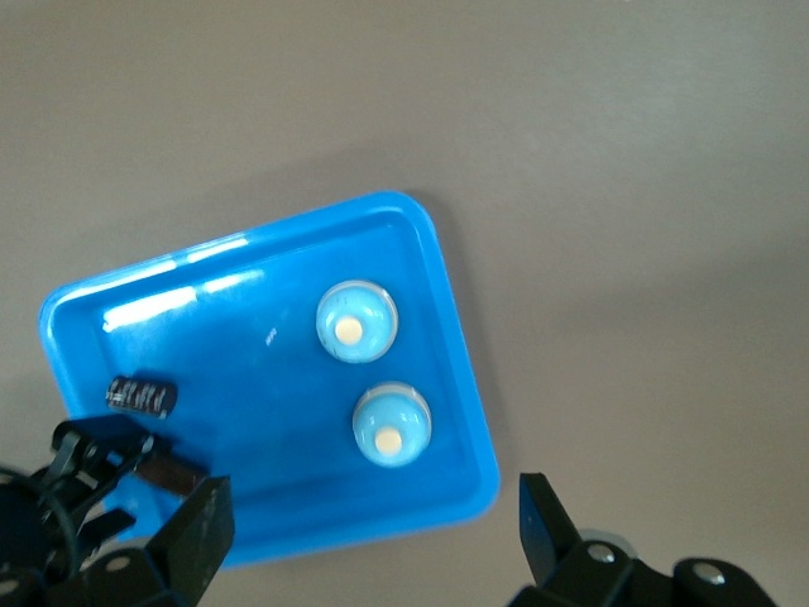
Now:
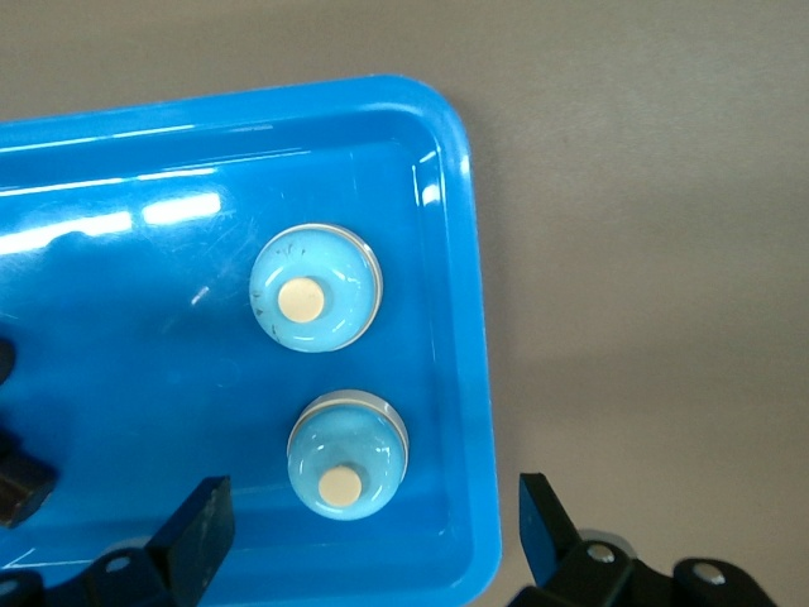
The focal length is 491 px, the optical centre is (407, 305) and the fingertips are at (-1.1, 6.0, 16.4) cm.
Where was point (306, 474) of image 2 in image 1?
[366, 438]
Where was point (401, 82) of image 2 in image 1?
[386, 194]
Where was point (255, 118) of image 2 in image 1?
[304, 229]
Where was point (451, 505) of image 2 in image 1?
[464, 452]
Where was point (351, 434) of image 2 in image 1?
[390, 409]
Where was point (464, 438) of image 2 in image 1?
[462, 404]
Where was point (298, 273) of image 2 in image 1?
[345, 315]
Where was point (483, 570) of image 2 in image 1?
[489, 492]
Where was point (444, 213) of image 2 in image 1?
[425, 265]
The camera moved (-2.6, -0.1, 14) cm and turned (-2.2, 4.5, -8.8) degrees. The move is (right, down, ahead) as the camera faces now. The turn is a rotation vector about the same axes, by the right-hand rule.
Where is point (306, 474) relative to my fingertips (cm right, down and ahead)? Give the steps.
In image 1: (366, 438)
Lens distortion: small
With the camera's turn undone = (366, 438) rotated by (2.2, -4.5, 8.8) degrees = (309, 409)
Disparity in y = 409 − 474 = -65 px
Pixels from centre = 409 − 305 = 104 px
Depth = (focal length × move down − pixels from centre × move ahead) ÷ disparity = (491 × (-0.1) − 104 × 14) ÷ (-65) = (-49.1 − 1456) ÷ (-65) = -1505.1 ÷ (-65) = 23.2 cm
Right of the camera = (x − centre x) × depth ÷ focal length = (306 − 407) × 23.2 ÷ 491 = -4.8 cm
Down from the camera = (y − centre y) × depth ÷ focal length = (474 − 305) × 23.2 ÷ 491 = 8.0 cm
From the fingertips = (right, down, depth) − fingertips = (-4.8, 8.0, 23.2) − (-1.1, 6.0, 16.4) = (-3.7, 2.0, 6.8) cm
Between the fingers? no
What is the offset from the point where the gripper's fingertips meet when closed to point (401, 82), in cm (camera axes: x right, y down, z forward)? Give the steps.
In image 1: (386, 194)
Lens distortion: small
With the camera's turn undone = (386, 194) rotated by (2.2, -4.5, 8.8) degrees = (366, 169)
Disparity in y = 169 − 82 = 87 px
Pixels from centre = 169 − 305 = -136 px
Depth = (focal length × move down − pixels from centre × move ahead) ÷ disparity = (491 × (-0.1) − (-136) × 14) ÷ 87 = (-49.1 − (-1904)) ÷ 87 = 1854.9 ÷ 87 = 21.3 cm
Right of the camera = (x − centre x) × depth ÷ focal length = (401 − 407) × 21.3 ÷ 491 = -0.3 cm
Down from the camera = (y − centre y) × depth ÷ focal length = (82 − 305) × 21.3 ÷ 491 = -9.7 cm
From the fingertips = (right, down, depth) − fingertips = (-0.3, -9.7, 21.3) − (-1.1, 6.0, 16.4) = (0.8, -15.7, 4.9) cm
Between the fingers? no
